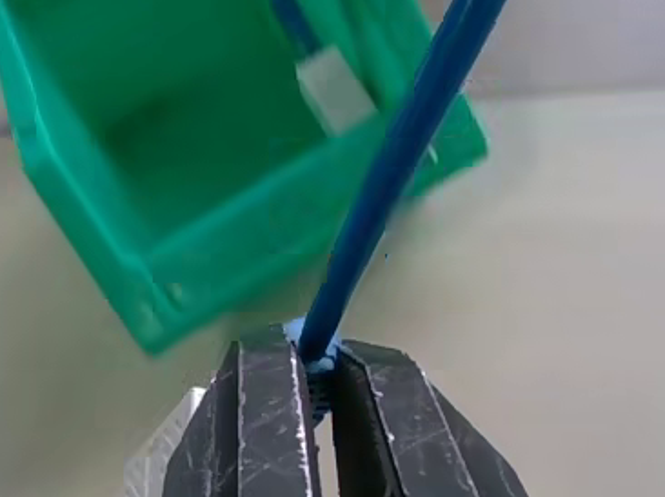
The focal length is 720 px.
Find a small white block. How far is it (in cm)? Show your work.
Location: (326, 91)
Opposite edges: (309, 106), (354, 76)
Apparent size = √((354 - 309)² + (106 - 76)²) = 54 px
True size ≈ 1.8 cm
Depth = focal length · true size / apparent size = 720 · 1.8 / 54 = 24.0 cm
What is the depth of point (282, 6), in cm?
27.3
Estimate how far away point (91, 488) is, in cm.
23.4
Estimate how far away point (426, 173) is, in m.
0.218
